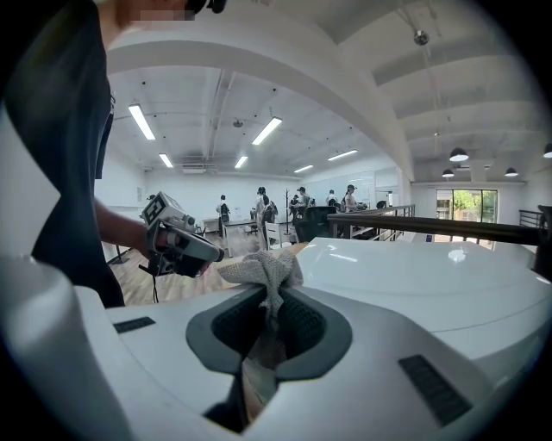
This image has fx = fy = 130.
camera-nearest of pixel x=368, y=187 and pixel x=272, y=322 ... pixel x=272, y=322
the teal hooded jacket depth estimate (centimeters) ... not in frame
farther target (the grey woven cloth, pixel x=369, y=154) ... pixel x=369, y=154
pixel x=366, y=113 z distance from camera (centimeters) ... 122
